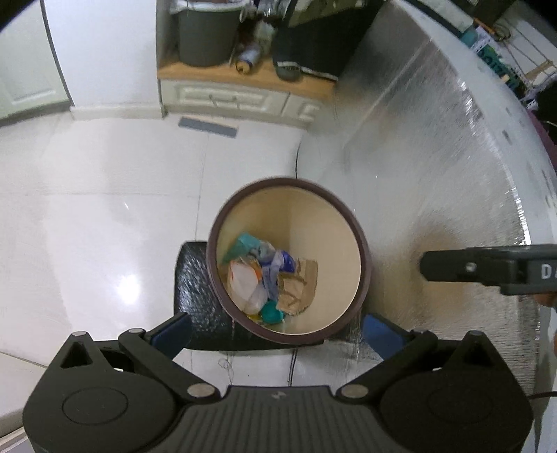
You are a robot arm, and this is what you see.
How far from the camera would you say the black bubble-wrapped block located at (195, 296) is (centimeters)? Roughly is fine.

55 centimeters

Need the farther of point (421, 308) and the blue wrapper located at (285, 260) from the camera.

the blue wrapper located at (285, 260)

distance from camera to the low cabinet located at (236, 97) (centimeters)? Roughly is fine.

84 centimeters

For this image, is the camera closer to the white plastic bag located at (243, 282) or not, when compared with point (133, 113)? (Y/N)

Y

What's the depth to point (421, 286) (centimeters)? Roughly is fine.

35 centimeters

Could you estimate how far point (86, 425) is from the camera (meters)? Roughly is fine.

0.04 meters

